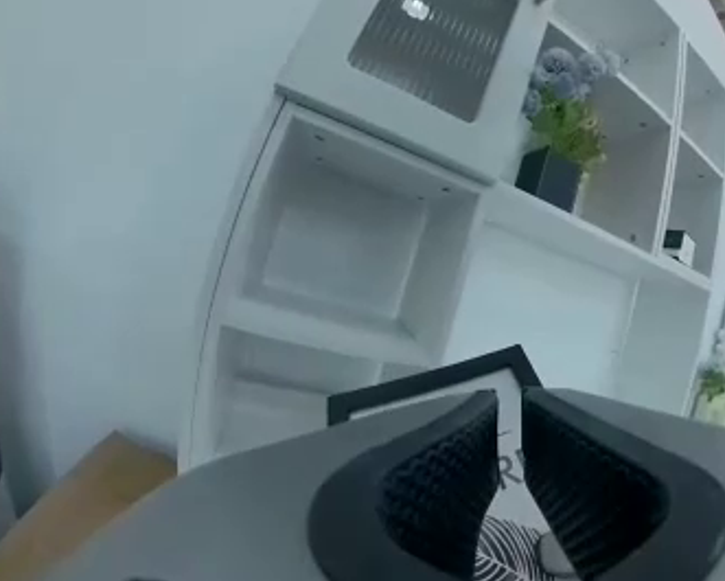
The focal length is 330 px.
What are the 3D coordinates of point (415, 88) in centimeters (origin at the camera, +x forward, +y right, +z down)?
(37.0, 5.0, -25.1)

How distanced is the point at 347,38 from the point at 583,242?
1.745ft

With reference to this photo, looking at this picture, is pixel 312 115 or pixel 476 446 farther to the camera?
pixel 312 115

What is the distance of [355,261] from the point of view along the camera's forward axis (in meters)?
0.65

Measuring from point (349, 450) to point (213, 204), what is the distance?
585 millimetres

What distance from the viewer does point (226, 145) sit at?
1.859 feet

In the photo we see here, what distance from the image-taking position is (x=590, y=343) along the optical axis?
2.493 ft

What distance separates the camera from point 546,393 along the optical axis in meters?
0.09

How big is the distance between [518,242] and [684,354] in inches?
21.71

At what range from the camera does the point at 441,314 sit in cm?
44.5

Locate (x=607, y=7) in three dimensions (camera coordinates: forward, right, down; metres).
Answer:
(0.478, 0.547, -0.715)

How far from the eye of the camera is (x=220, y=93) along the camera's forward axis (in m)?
0.55

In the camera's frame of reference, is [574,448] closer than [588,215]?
Yes

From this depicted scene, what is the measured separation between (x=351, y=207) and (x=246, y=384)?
1.250 ft

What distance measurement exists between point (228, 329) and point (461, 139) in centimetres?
38.2

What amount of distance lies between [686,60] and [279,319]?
1107 mm

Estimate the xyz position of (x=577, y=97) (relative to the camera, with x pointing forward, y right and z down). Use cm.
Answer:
(37.6, 31.0, -30.0)

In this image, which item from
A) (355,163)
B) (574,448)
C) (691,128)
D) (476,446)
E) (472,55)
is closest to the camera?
(574,448)

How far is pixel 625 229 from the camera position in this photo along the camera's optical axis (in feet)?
1.78

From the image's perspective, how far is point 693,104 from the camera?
55.0 centimetres

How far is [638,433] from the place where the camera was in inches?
2.38

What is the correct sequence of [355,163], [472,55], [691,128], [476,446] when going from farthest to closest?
1. [691,128]
2. [355,163]
3. [472,55]
4. [476,446]

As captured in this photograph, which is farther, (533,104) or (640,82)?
(640,82)
